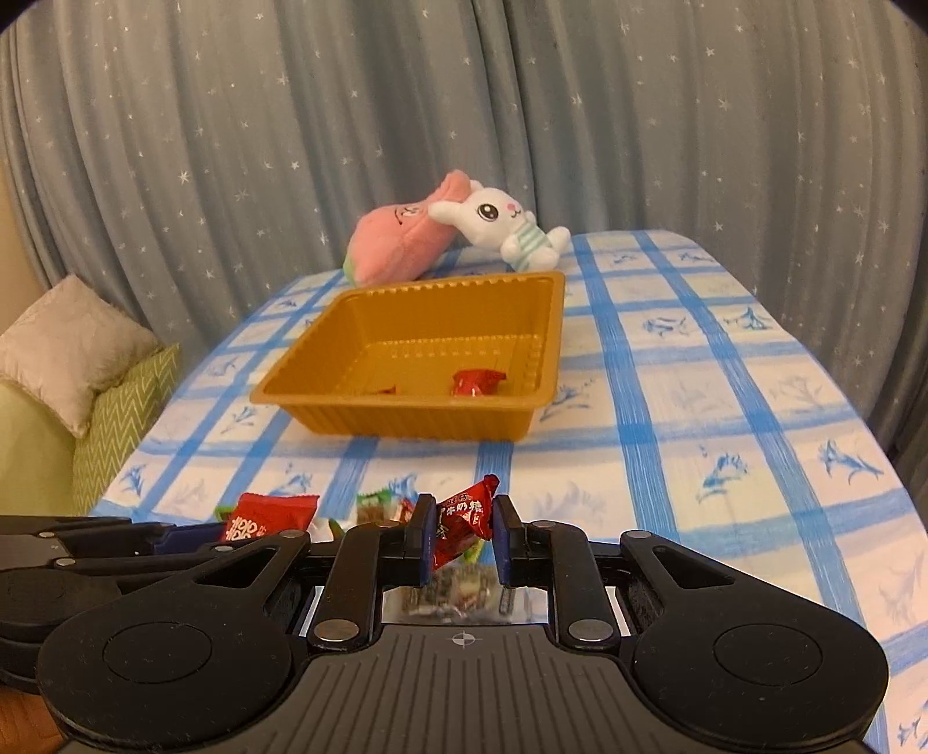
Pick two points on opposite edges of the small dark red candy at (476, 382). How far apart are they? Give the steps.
Physical span ~ 3.8 cm
Endpoints: (455, 382), (497, 382)
Span in the image = 497 - 455 = 42 px
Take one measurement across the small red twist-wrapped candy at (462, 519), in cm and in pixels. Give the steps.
Physical span ~ 1.6 cm
Endpoints: (449, 498), (475, 540)
Span in the image = sqrt((475 - 449)**2 + (540 - 498)**2) = 49 px
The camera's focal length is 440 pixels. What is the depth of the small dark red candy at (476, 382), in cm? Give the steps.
Distance from the camera = focal length * physical span / span in the image = 440 * 3.8 / 42 = 39.8 cm
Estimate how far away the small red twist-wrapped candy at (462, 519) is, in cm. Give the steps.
Distance from the camera = focal length * physical span / span in the image = 440 * 1.6 / 49 = 14.4 cm
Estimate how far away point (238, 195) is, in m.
0.801
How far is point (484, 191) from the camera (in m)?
0.560
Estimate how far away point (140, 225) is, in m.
0.861
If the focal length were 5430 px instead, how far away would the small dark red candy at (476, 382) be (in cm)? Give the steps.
Distance from the camera = focal length * physical span / span in the image = 5430 * 3.8 / 42 = 491.3 cm
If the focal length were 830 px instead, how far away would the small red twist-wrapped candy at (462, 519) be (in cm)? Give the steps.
Distance from the camera = focal length * physical span / span in the image = 830 * 1.6 / 49 = 27.1 cm
